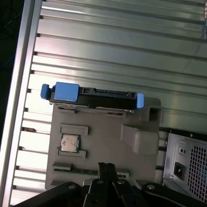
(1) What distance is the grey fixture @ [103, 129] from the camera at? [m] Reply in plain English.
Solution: 0.342 m from the camera.
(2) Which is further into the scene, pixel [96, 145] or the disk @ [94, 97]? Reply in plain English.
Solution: Pixel [96, 145] is further.
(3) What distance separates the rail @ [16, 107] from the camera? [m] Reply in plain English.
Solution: About 0.341 m from the camera.
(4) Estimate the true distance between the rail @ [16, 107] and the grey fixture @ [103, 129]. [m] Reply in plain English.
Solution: Approximately 0.184 m.
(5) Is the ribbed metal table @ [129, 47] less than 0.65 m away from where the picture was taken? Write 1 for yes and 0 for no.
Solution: 1
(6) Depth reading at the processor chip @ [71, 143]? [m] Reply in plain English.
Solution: That's 0.327 m.
